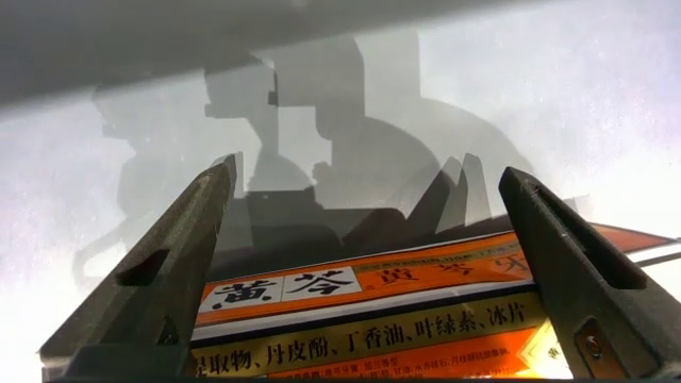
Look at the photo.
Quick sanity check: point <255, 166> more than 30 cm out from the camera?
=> No.
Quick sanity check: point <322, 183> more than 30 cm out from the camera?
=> No.
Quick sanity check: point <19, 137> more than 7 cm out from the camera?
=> Yes.
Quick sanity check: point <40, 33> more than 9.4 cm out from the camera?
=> Yes.
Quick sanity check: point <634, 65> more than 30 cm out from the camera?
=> No.
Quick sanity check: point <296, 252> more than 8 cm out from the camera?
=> Yes.
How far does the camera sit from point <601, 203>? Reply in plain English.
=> Close to 15.1 cm.
